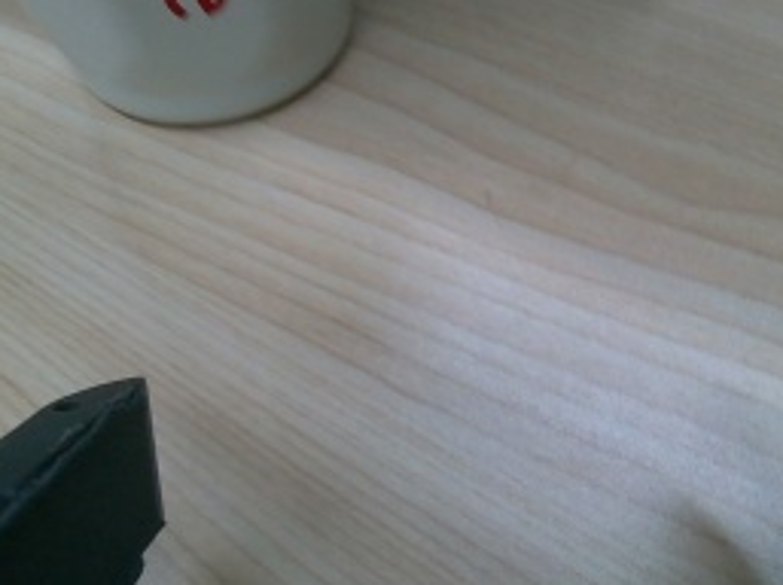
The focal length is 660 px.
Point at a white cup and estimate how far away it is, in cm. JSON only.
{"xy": [190, 50], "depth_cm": 13.2}
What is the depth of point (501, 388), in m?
0.12
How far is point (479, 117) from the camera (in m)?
0.15
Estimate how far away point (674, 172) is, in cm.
14.2
